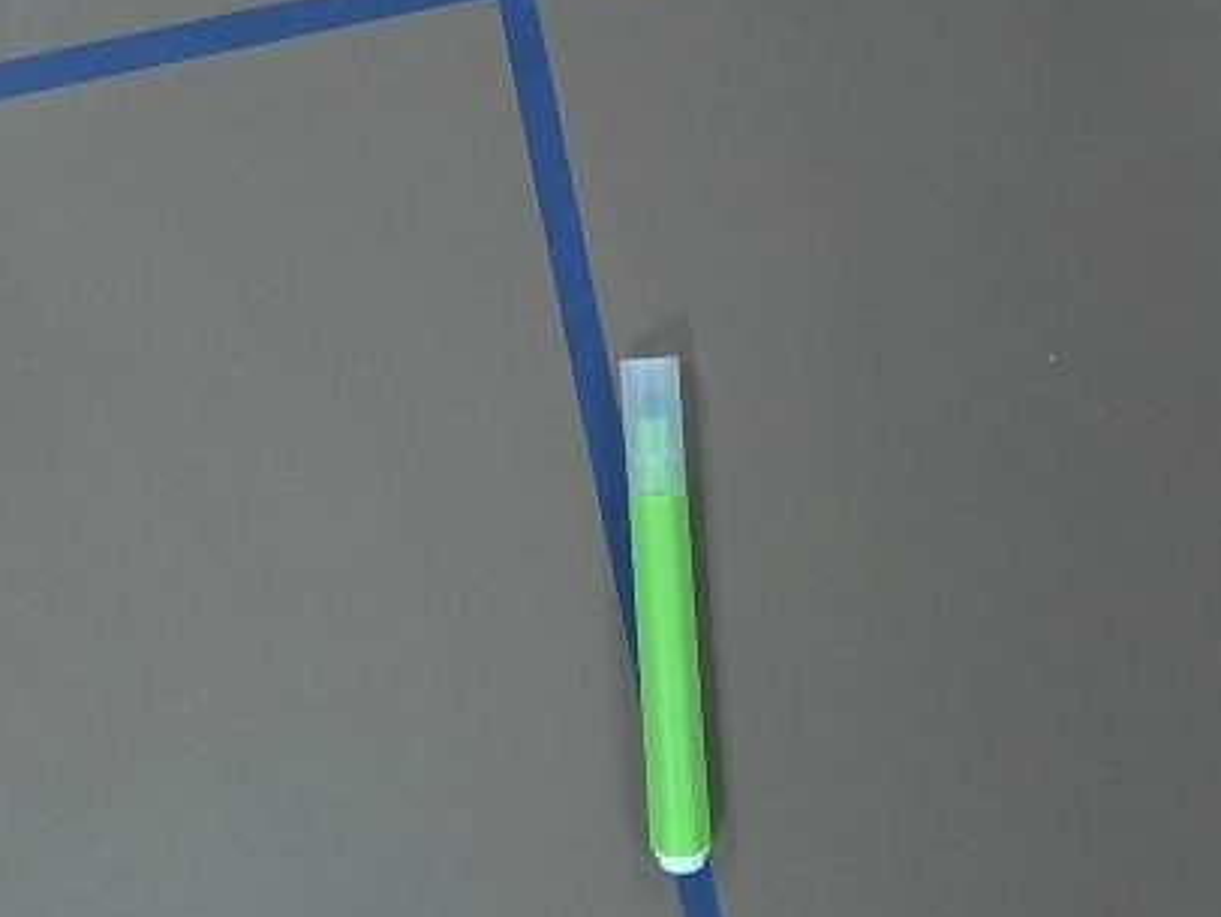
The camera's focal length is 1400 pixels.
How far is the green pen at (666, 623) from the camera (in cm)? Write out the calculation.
Physical size ≈ 13.4 cm
Edge pixels: (649, 360), (683, 873)
Apparent size = √((683 − 649)² + (873 − 360)²) = 514 px
Depth = focal length × physical size / apparent size = 1400 × 13.4 / 514 = 36.5 cm
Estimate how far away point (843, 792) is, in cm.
37.8
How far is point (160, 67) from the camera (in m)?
0.38
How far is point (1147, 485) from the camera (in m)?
0.37
